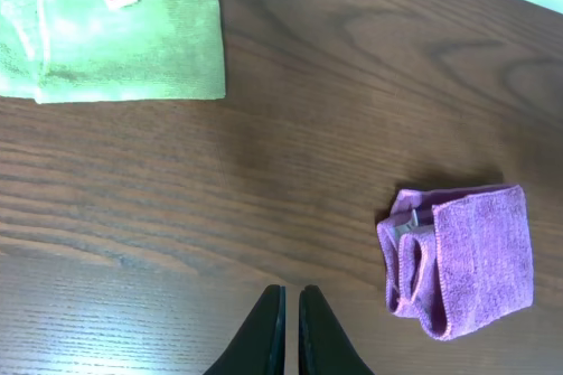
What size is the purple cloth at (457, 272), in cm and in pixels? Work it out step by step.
Physical span ≈ 12.7 cm
Endpoints: (448, 190), (465, 333)
Span in the image = √((465 − 448)² + (333 − 190)²) = 144 px
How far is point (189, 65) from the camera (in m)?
0.293
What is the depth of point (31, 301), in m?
0.261
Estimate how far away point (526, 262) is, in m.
0.346
